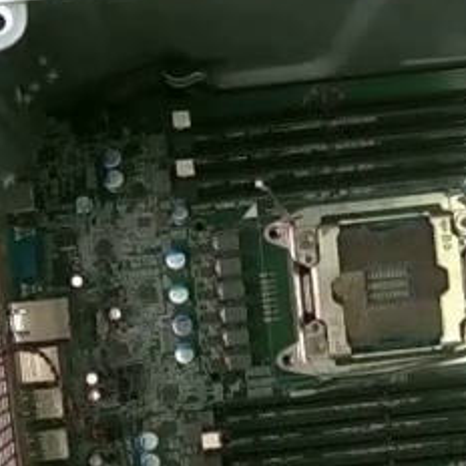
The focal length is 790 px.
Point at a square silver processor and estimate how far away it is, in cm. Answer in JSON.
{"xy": [386, 270], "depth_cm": 34.7}
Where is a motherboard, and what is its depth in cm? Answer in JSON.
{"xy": [372, 334], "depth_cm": 34.8}
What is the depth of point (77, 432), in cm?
35.2
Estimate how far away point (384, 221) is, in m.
0.346
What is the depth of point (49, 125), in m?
0.349
